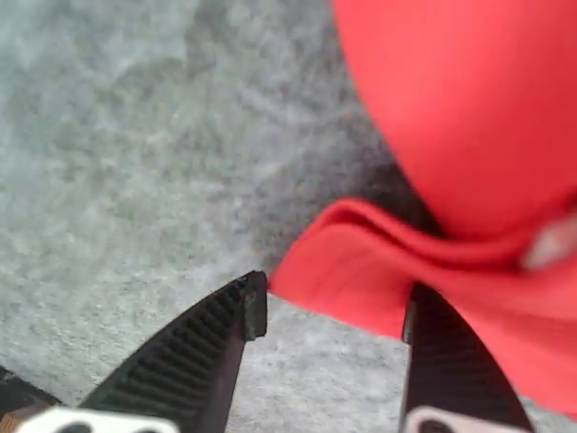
- nearest to cam (point column 301, row 430|the red shirt at pixel column 480, row 119): red shirt at pixel column 480, row 119
- distant one of point column 428, row 161, point column 8, row 349: point column 8, row 349
- straight-line distance the red shirt at pixel column 480, row 119 to point column 20, row 192 (mm): 109
- point column 103, row 256 range from camera (mm): 125
